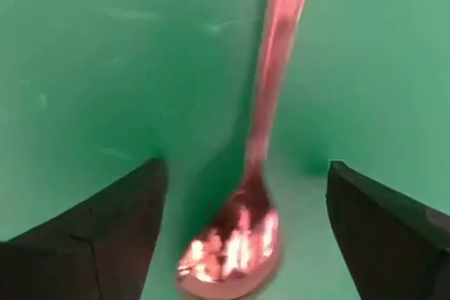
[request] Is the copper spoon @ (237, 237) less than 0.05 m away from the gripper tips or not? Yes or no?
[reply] yes
